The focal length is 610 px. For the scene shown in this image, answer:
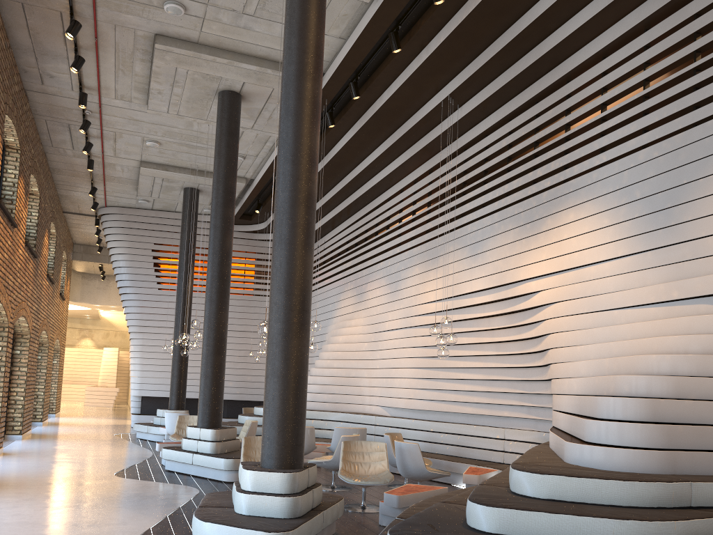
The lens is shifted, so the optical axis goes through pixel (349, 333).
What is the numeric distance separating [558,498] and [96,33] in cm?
840

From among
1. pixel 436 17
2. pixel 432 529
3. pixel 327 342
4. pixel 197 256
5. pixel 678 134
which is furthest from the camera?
pixel 197 256

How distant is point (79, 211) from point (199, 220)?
11.7 feet

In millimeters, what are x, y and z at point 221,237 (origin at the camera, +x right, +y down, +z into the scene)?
(-1987, -1487, 9509)

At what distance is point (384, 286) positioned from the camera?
12023mm

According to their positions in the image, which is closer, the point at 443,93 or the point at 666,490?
the point at 666,490

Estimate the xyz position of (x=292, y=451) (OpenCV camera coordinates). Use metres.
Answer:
(-0.48, 0.99, 5.18)

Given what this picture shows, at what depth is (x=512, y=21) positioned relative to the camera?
720cm

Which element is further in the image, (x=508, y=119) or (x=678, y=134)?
(x=508, y=119)

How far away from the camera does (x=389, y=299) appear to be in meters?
11.7

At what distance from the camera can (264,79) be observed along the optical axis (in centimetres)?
930

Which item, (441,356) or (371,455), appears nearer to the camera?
(371,455)

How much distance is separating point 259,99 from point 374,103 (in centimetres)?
189

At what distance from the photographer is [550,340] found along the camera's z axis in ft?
24.1

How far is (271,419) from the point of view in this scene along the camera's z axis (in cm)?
520

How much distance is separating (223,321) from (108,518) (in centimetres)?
391

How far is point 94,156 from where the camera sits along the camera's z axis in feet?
43.6

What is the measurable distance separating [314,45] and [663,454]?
4.41 meters

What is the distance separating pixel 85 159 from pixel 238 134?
18.2 ft

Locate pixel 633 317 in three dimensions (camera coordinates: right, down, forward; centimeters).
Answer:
(282, -17, 609)

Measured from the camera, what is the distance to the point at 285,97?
5460 millimetres

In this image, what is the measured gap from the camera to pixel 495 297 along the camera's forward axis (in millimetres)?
8499

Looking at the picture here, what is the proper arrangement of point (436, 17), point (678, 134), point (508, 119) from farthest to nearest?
point (508, 119) > point (436, 17) > point (678, 134)
